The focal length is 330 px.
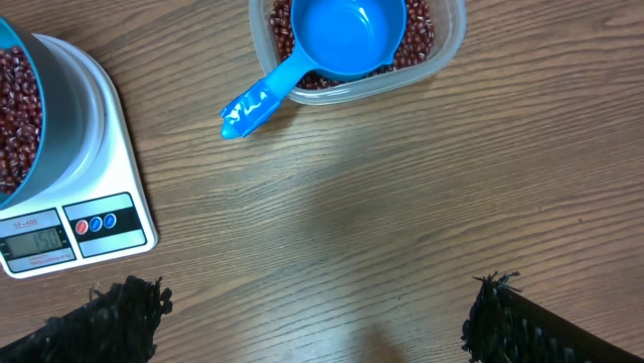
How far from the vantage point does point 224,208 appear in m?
0.329

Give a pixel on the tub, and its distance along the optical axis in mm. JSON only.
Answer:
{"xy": [449, 45], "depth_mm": 246}

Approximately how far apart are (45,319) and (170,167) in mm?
209

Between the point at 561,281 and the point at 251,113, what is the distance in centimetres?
34.9

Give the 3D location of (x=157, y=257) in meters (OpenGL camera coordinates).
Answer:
(-0.166, -0.080, -0.333)

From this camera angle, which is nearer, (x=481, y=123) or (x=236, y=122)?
(x=236, y=122)

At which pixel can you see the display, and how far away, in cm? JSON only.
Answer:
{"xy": [36, 245], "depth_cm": 31.5}

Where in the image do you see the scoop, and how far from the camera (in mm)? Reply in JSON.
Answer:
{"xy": [346, 29], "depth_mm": 271}

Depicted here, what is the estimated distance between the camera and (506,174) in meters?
0.324

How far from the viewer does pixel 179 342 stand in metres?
0.340

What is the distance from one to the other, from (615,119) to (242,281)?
0.407 meters

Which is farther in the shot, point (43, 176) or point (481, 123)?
point (481, 123)

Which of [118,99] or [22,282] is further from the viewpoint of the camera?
[22,282]

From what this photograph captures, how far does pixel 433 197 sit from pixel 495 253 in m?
0.087

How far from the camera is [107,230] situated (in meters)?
0.314

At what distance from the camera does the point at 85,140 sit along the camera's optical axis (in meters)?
0.284

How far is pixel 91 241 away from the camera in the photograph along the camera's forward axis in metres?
0.316

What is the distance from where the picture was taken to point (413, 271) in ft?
1.092

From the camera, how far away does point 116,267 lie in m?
0.334

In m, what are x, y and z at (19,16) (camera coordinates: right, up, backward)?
(-0.291, 0.159, -0.316)
